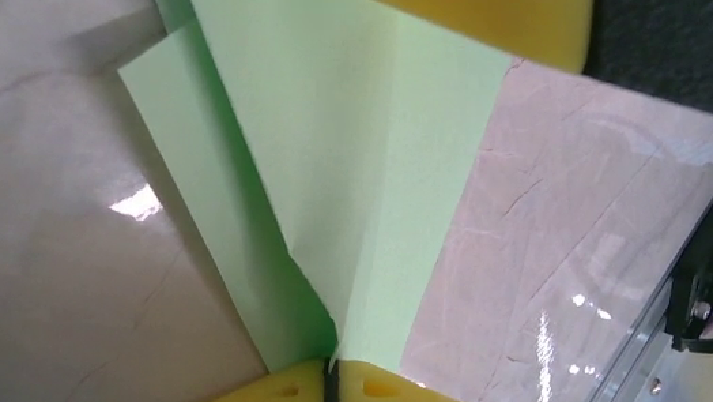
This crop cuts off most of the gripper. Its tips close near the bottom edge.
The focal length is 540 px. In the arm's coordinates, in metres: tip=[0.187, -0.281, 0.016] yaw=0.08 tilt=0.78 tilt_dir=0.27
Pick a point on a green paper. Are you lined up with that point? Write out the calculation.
Green paper: pixel (173, 82)
Spot straight below the gripper: (320, 384)
Error right in the picture ≈ -0.024 m
Error up in the picture ≈ 0.055 m
Picture right, in the arm's axes = (cos(yaw), sin(yaw)) = (cos(0.08), sin(0.08)) = (0.997, 0.080)
Picture up, in the arm's axes = (-sin(yaw), cos(yaw)) = (-0.080, 0.997)
Move = error right · picture right + error up · picture up = -0.024 · (0.997, 0.080) + 0.055 · (-0.080, 0.997) = (-0.028, 0.053) m
Target = tip + move = (0.187, -0.281) + (-0.028, 0.053) = (0.159, -0.228) m
Length of the move = √((-0.028)² + 0.053²) = 0.060 m
Lined up (within 0.02 m)? 0.060 ≥ 0.02, so no
